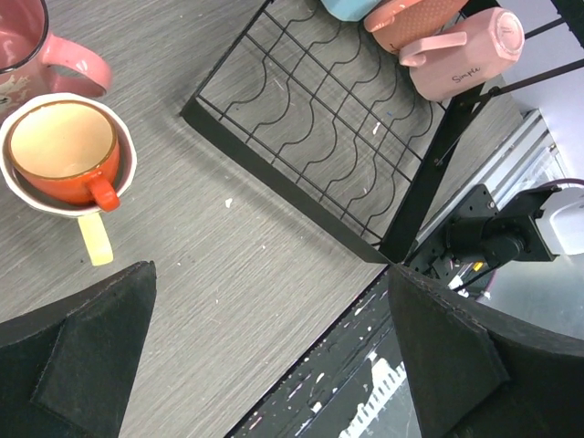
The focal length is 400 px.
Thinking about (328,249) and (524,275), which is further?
(524,275)

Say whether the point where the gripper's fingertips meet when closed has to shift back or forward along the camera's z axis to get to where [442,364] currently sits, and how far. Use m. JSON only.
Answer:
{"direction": "back", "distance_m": 0.048}

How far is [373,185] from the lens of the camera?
1.602 ft

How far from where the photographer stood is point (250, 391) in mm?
422

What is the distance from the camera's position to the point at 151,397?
0.375 metres

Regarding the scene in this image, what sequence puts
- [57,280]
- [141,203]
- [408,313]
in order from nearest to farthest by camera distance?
[408,313], [57,280], [141,203]

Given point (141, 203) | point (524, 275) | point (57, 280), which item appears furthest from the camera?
point (524, 275)

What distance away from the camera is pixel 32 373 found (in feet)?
0.236

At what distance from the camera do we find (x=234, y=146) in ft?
1.215

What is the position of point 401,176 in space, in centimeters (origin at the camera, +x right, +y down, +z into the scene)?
(14.0, -5.4, 51.1)

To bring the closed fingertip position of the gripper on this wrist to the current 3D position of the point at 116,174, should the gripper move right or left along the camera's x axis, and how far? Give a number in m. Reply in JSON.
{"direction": "left", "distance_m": 0.115}

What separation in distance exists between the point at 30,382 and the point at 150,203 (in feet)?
1.079

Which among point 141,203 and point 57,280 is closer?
point 57,280

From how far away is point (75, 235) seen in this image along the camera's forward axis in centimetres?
35.1

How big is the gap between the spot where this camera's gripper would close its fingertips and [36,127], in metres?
0.199

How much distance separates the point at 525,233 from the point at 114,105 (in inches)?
17.92

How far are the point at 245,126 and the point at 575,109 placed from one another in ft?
1.892

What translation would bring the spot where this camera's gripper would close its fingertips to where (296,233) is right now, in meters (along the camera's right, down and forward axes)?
(0.012, -0.002, 0.311)

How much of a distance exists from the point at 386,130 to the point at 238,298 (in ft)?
0.910

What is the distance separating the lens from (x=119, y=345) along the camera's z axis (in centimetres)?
11.2

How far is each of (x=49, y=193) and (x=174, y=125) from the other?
0.574 feet

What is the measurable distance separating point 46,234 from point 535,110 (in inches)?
30.01

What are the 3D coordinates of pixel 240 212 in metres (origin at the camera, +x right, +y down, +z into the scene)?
(-0.057, -0.007, 0.429)

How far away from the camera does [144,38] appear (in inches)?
15.36

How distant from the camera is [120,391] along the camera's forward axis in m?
0.114

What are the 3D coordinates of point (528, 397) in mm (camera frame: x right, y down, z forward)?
(40, 30, 67)

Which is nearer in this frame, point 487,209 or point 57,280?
point 57,280
